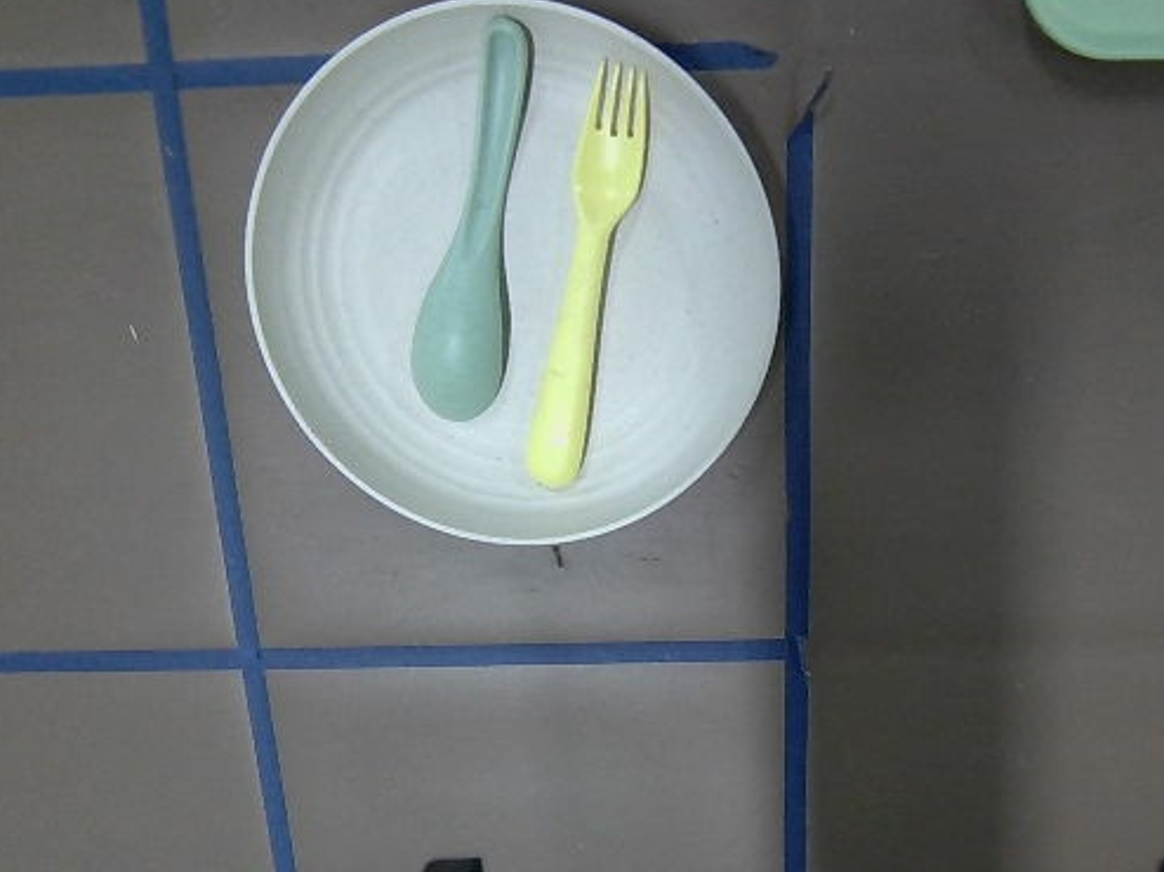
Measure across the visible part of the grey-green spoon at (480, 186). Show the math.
Real size ≈ 15.5 cm
Endpoints: (451, 420), (501, 18)
Size in the image = √((501 - 451)² + (420 - 18)²) = 405 px
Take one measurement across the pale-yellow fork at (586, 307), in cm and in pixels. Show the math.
Real size ≈ 16.8 cm
Endpoints: (556, 490), (627, 64)
Size in the image = √((627 - 556)² + (490 - 64)²) = 432 px
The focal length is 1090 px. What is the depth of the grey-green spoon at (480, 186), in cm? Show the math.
Distance = focal length × real size / size in the image = 1090 × 15.5 / 405 = 41.7 cm
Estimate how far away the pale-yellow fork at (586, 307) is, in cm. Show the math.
Distance = focal length × real size / size in the image = 1090 × 16.8 / 432 = 42.4 cm
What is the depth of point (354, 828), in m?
0.51
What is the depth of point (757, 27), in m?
0.41
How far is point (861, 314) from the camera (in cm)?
43.9
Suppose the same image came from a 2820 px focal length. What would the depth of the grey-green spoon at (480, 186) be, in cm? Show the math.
Distance = focal length × real size / size in the image = 2820 × 15.5 / 405 = 107.9 cm
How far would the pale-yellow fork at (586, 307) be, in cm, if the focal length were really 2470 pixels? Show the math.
Distance = focal length × real size / size in the image = 2470 × 16.8 / 432 = 96.1 cm
